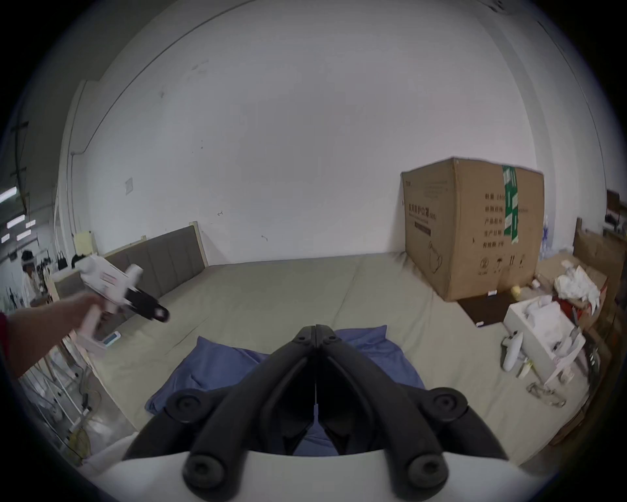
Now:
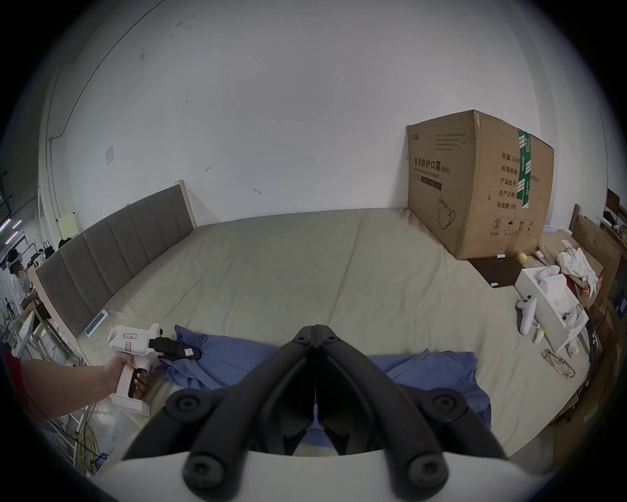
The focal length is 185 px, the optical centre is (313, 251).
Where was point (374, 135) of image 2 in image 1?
[370, 184]
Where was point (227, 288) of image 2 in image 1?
[232, 326]
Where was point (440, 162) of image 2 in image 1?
[428, 209]
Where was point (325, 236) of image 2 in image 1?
[322, 283]
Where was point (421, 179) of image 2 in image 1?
[414, 225]
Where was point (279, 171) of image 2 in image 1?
[285, 219]
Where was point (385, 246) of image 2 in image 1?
[376, 292]
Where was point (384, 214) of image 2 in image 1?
[381, 259]
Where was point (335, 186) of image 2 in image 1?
[335, 234]
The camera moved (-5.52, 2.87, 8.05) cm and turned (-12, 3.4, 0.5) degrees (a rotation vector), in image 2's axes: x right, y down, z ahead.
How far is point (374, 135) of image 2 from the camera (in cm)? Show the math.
Same point in image 1: (370, 184)
Lens distortion: too large to triangulate
Estimated depth ≈ 86.0 cm
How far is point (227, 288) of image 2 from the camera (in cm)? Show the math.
Same point in image 1: (232, 326)
Lens distortion: too large to triangulate
Estimated depth ≈ 52.7 cm
